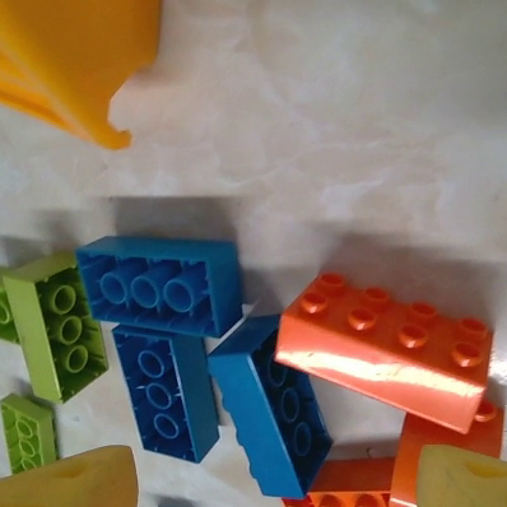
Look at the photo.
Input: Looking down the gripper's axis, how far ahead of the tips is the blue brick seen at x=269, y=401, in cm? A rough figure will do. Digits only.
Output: 7
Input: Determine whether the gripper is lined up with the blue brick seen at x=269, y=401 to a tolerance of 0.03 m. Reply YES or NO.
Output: NO
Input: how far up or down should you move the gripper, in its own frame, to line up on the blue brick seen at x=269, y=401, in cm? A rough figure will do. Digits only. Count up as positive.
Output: -4
